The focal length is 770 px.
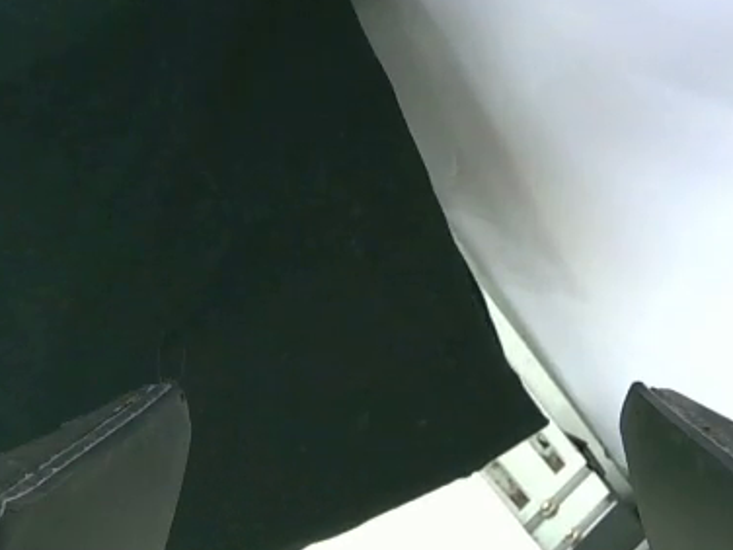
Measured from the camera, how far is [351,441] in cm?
27.3

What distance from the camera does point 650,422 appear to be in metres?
0.13

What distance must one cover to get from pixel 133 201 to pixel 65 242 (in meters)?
0.02

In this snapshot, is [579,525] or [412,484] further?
[579,525]

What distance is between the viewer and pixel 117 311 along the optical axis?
0.24 metres

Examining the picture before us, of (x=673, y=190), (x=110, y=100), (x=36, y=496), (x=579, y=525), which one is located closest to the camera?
(x=36, y=496)

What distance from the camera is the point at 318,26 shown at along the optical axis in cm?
24.1

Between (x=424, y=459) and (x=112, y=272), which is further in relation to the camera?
(x=424, y=459)

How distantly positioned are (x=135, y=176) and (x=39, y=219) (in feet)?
0.10

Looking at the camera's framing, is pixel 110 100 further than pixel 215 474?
No

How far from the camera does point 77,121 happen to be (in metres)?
0.23

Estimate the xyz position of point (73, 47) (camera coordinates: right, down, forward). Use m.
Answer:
(-0.082, -0.064, 0.221)

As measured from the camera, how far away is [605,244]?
10.35 inches

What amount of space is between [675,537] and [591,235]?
0.16 m

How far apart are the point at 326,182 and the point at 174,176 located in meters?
0.05

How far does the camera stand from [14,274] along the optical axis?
0.764ft

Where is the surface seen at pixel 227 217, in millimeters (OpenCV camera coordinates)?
(-44, -18, 246)

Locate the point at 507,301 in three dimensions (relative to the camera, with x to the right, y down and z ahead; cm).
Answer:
(7.8, 1.5, 41.8)

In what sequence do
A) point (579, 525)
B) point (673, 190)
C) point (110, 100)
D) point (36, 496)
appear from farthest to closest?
point (579, 525) > point (110, 100) > point (673, 190) > point (36, 496)

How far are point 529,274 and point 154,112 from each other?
0.627 ft

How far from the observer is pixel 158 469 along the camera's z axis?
13.7 cm

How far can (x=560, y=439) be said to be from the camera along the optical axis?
441mm

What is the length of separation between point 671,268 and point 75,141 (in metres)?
0.18
